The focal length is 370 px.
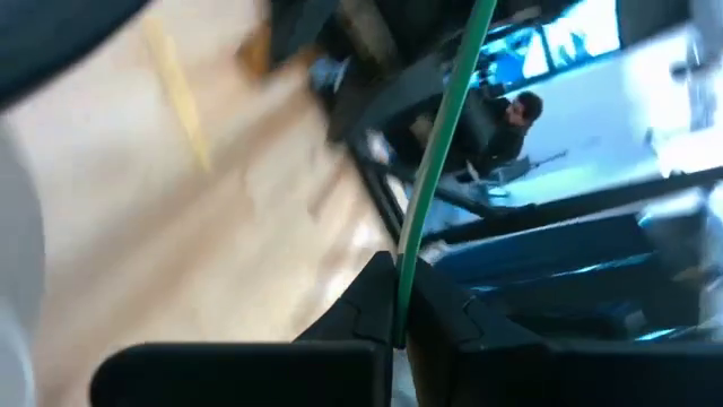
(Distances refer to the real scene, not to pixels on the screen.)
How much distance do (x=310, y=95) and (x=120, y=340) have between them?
0.510 metres

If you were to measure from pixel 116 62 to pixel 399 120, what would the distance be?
0.322 metres

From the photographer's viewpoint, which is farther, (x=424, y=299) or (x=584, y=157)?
(x=584, y=157)

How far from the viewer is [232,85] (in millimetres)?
495

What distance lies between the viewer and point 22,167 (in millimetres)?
260

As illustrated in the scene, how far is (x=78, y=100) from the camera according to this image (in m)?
0.309

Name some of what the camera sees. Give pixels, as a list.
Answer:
- utensil (452, 113)

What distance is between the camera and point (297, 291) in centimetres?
48.3

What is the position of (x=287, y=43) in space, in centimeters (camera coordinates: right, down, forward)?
(-2.9, -6.2, 13.8)

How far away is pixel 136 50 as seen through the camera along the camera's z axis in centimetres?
37.5

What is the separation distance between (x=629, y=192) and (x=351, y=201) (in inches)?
18.94

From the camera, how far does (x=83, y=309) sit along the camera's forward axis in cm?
26.5

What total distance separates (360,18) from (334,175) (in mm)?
484

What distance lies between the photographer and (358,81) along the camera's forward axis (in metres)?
0.199

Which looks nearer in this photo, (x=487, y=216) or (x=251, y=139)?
(x=251, y=139)

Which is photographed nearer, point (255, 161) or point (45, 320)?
point (45, 320)

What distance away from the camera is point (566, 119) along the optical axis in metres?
3.492

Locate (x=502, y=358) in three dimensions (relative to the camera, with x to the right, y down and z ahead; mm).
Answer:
(17, 18, 44)
